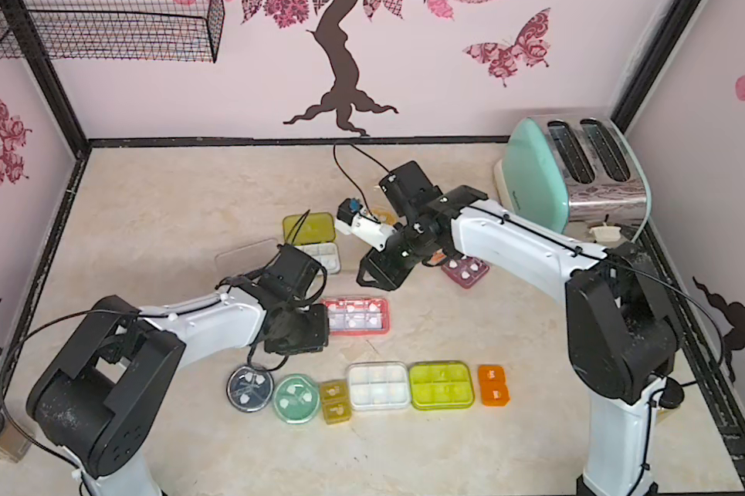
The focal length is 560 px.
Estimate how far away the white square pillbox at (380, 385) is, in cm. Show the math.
Actual span ≈ 9.6 cm
Endpoints: (349, 385), (410, 385)
Span in pixels = 410 - 349 = 61 px
Depth = focal length * actual span / span in pixels = 560 * 9.6 / 61 = 88.1 cm
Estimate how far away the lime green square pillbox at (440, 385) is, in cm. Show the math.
Actual span ≈ 10.2 cm
Endpoints: (407, 385), (472, 385)
Span in pixels = 472 - 407 = 65 px
Depth = focal length * actual span / span in pixels = 560 * 10.2 / 65 = 87.9 cm
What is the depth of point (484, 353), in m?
0.92
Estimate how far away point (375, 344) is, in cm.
93.6
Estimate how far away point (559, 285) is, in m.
0.55
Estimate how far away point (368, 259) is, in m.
0.82
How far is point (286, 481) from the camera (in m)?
0.81
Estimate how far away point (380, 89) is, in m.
1.19
